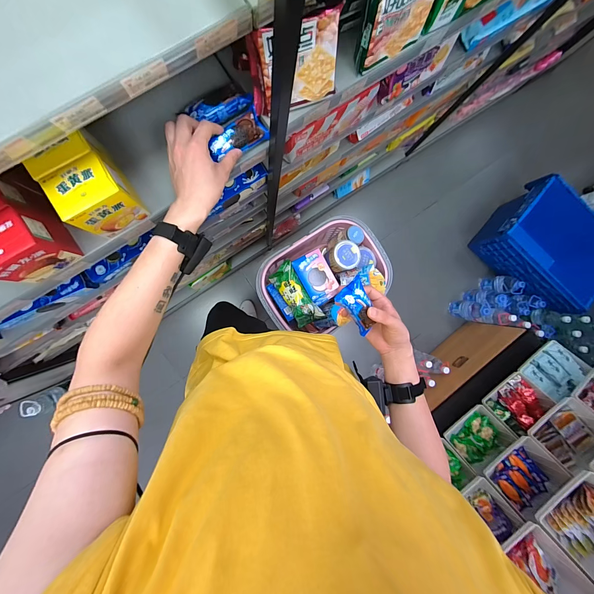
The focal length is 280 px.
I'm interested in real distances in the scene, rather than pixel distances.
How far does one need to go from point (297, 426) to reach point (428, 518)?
5.56 inches

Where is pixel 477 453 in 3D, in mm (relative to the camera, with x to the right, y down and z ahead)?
(774, 668, 1196)

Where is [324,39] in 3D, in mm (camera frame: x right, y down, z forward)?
(40, -379, 411)

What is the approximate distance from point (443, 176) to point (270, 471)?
189.6 cm

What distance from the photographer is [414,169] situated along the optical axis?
5.379 feet

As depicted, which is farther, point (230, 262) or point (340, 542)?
point (230, 262)

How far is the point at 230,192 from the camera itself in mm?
630

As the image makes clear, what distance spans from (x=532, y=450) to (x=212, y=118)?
1.49 m

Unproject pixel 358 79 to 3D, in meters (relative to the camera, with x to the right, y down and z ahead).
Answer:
(0.111, -0.392, 0.505)

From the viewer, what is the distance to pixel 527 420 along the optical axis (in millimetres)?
1287

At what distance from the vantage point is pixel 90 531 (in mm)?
226

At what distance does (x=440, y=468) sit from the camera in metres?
0.49

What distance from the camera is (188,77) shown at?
0.49m

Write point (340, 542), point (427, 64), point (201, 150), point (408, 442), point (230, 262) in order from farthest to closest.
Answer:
point (230, 262)
point (427, 64)
point (408, 442)
point (201, 150)
point (340, 542)

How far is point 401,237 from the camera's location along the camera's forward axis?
6.159 ft

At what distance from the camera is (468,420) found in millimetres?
1273

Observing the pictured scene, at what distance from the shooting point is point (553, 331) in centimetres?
164.3

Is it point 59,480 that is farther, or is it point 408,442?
point 408,442

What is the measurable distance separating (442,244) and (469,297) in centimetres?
38.0

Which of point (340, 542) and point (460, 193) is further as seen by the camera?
point (460, 193)

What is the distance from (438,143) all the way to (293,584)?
6.256ft

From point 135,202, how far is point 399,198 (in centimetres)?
165.8

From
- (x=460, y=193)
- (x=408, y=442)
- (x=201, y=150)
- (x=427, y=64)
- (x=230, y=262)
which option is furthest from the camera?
(x=460, y=193)
